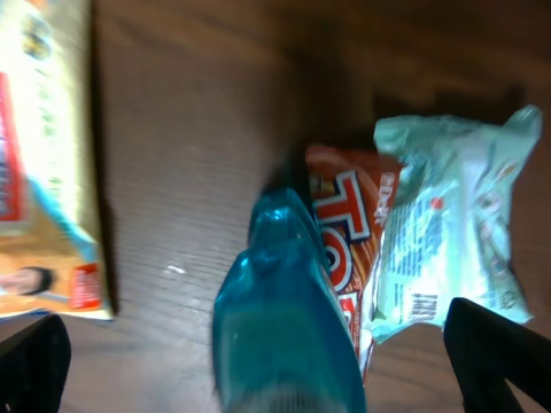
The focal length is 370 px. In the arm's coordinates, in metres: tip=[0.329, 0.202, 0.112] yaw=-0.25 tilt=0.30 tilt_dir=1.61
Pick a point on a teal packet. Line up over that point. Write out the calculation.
Teal packet: pixel (445, 252)
Spot straight below the gripper: (266, 234)
Gap right in the image ≈ 0.087 m
Gap up in the image ≈ -0.001 m
Image right, in the arm's axes = (cos(yaw), sin(yaw)) = (cos(-0.25), sin(-0.25)) = (0.969, -0.247)
Image up, in the arm's axes = (-sin(yaw), cos(yaw)) = (0.247, 0.969)
Move = gap right × image right + gap up × image up = 0.087 × (0.969, -0.247) + (-0.001) × (0.247, 0.969) = (0.084, -0.022) m
Goal = tip + move = (0.329, 0.202) + (0.084, -0.022) = (0.413, 0.180) m
Distance to move = √(0.084² + (-0.022)²) = 0.087 m
Lined up before the move (within 0.02 m)? 0.087 ≥ 0.02, so no
